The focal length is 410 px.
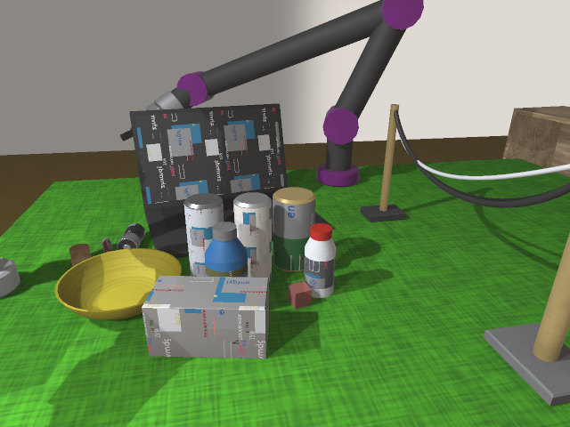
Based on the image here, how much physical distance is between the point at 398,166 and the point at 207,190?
583 mm

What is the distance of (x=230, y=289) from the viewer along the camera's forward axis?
477 mm

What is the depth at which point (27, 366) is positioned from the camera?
457 mm

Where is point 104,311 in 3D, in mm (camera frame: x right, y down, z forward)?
(-214, 117, 483)

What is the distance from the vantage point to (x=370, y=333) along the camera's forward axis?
51.3 centimetres

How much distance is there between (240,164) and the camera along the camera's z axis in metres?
0.912

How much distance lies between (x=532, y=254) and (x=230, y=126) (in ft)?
2.084

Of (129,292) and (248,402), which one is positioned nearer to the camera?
(248,402)

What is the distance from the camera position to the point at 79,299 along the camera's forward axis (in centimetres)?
55.2

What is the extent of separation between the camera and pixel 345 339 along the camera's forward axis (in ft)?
1.647

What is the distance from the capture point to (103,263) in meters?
0.609

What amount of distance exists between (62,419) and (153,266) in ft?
0.836

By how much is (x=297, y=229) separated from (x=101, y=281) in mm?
297

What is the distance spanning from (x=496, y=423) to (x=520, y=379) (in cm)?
7.7

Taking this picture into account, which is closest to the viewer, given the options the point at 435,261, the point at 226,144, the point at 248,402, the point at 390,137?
the point at 248,402

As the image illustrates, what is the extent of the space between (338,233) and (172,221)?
32.1 cm

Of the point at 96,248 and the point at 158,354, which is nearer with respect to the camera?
the point at 158,354

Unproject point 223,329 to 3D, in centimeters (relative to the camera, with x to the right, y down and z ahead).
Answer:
(-6.8, 12.9, 45.4)

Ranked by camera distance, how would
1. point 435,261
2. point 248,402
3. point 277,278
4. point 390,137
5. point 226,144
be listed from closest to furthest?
1. point 248,402
2. point 277,278
3. point 435,261
4. point 390,137
5. point 226,144

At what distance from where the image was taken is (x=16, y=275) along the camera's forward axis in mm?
594

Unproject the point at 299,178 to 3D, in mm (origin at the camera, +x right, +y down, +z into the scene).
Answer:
(39, -93, 1076)

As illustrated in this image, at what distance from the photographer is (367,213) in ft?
2.724

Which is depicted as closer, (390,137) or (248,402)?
(248,402)
